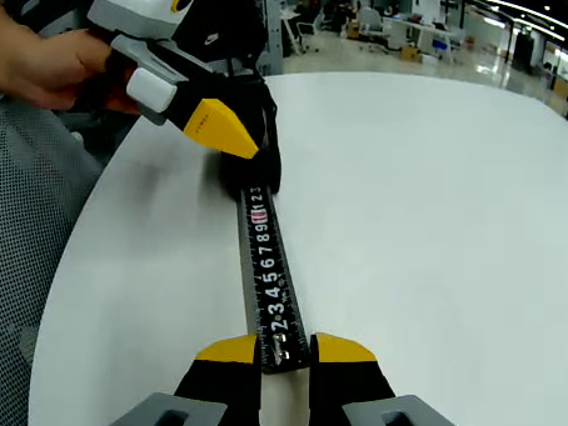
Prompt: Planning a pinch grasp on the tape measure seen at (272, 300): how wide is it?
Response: 2.3 centimeters

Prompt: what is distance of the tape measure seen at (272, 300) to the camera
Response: 12.2 centimeters

